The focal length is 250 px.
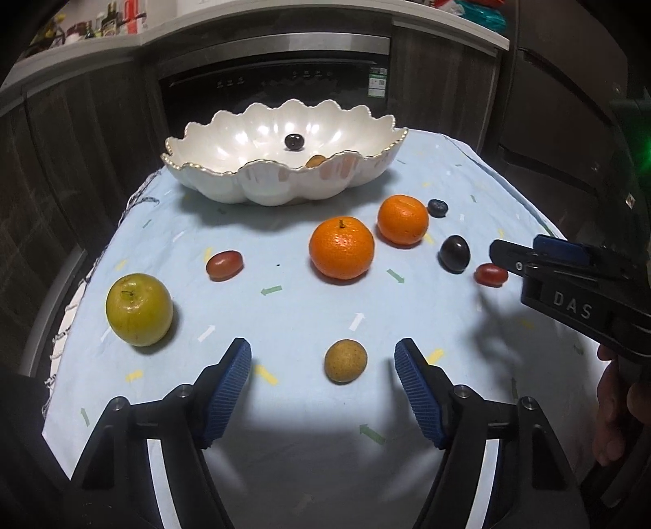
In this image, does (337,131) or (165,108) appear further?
(165,108)

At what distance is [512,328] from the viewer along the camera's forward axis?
0.465 ft

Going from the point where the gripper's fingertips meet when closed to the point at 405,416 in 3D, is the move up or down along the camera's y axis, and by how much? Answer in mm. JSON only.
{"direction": "down", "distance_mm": 39}

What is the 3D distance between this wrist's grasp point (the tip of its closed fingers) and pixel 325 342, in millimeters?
14

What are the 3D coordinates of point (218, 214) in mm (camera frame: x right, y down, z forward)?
(-105, -63, 230)

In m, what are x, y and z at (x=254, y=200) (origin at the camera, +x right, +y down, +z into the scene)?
(-0.057, -0.065, 0.198)

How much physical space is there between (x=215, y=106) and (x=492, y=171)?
24.91 inches

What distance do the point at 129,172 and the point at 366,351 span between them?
0.637m

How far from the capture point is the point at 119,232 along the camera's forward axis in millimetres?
211

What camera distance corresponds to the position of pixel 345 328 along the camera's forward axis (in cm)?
15.0

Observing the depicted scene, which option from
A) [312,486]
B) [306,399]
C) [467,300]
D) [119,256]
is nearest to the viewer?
[312,486]

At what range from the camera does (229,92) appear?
18.10 inches

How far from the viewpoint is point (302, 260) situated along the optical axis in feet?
0.623

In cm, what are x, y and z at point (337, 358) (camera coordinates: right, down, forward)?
(0.8, 4.0, 12.0)

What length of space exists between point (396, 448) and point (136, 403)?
15.4 centimetres

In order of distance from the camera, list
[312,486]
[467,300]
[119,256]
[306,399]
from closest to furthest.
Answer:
[312,486], [306,399], [467,300], [119,256]

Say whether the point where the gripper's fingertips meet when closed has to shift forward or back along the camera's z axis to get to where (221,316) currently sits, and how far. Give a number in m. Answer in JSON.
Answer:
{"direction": "forward", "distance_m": 0.025}

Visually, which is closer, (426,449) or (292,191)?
(426,449)

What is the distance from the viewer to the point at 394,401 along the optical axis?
0.118 meters

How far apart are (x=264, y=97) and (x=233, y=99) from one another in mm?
81

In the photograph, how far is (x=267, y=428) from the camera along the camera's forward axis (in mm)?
109

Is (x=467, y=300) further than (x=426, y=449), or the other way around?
(x=467, y=300)

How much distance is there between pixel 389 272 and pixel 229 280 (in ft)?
0.391

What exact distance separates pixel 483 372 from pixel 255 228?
21.3 cm

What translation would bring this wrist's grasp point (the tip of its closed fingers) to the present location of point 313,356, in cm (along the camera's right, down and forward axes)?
(-0.5, 1.0, 0.7)

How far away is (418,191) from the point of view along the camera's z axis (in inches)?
10.33

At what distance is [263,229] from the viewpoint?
0.701ft
